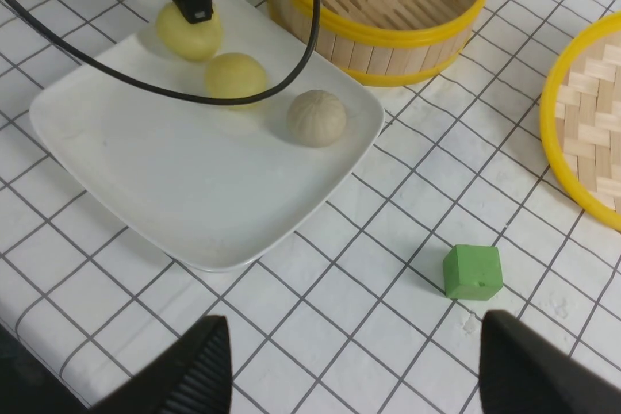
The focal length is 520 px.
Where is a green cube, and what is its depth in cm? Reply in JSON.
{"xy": [473, 273], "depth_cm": 39.1}
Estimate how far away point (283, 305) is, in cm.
39.7
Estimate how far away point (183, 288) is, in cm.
39.4
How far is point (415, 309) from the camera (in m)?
0.409
